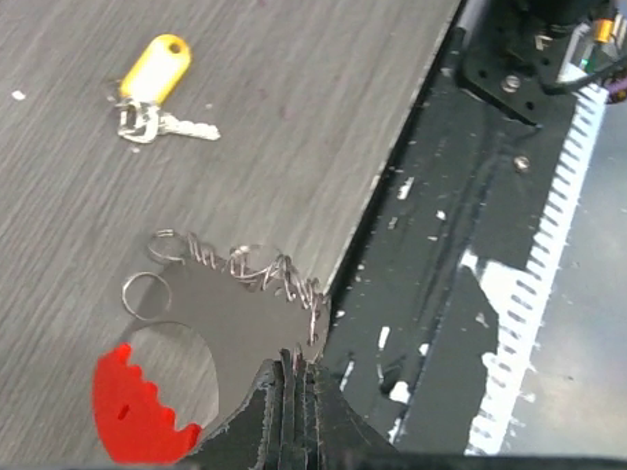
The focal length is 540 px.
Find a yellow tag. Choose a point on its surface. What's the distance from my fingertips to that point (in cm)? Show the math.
Where the fingertips would meet: pixel (295, 373), depth: about 14.9 cm
Yellow tag: pixel (161, 66), depth: about 29.1 cm
Ahead = object depth - fingertip depth = 29.1 - 14.9 = 14.2 cm
Right of the fingertips: about -7.6 cm
Down from the fingertips: about -14.8 cm
Total distance = sqrt(ahead^2 + right^2 + down^2) = sqrt(14.2^2 + (-7.6)^2 + (-14.8)^2) = 21.9 cm
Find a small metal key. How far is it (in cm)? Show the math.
Position in the image: (171, 125)
Opposite edges: (159, 123), (218, 130)
Span in the image = sqrt((218 - 159)^2 + (130 - 123)^2) = 59 px
Real span: about 3.2 cm
Distance from the camera = focal length * real span / span in the image = 540 * 3.2 / 59 = 29.3 cm
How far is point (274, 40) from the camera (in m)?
0.321
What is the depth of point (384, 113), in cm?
33.7
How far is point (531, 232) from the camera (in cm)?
35.7
